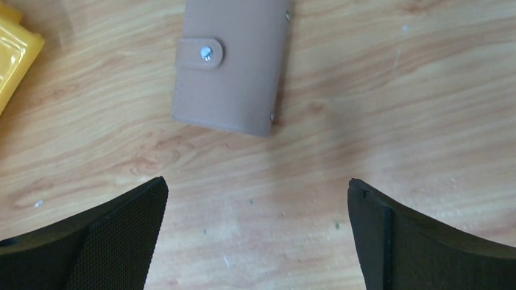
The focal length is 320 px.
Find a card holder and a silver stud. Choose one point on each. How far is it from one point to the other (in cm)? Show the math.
Card holder: at (236, 18), depth ≈ 22.1 cm
Silver stud: at (206, 51), depth ≈ 22.3 cm
Difference across the image ≈ 3.1 cm
Depth difference = 22.3 - 22.1 = 0.2 cm
Distance = √(difference across the image² + depth difference²) = √(3.1² + 0.2²) = 3.1 cm
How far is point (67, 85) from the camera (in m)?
0.274
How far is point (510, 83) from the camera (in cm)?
21.0
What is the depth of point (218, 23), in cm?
22.3
